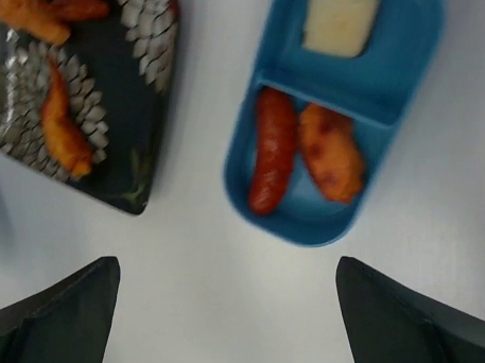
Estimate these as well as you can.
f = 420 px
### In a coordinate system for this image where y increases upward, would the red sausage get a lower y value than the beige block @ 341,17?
yes

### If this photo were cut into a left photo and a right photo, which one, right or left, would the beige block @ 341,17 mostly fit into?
right

